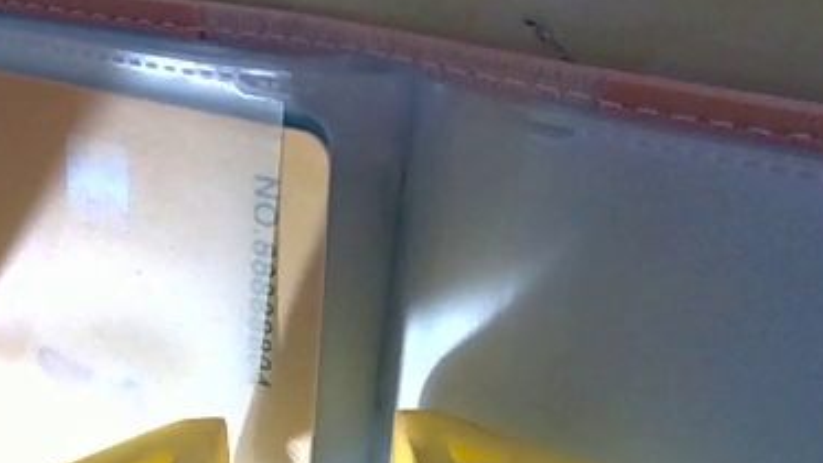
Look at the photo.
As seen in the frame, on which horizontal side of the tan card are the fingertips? right
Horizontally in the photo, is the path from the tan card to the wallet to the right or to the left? right
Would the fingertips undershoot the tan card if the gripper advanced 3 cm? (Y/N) N
